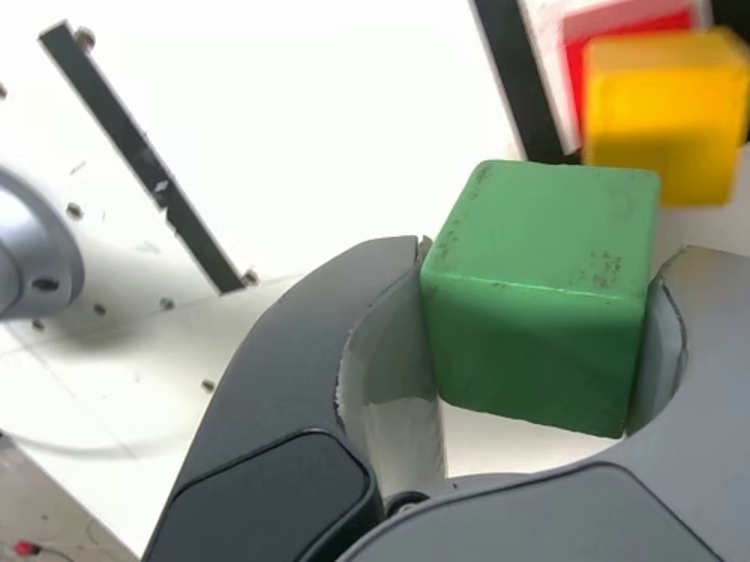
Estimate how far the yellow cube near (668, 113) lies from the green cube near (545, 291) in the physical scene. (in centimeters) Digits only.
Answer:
8.4
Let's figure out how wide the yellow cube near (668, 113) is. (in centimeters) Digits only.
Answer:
4.2
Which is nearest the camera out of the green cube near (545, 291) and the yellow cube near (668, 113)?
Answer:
green cube
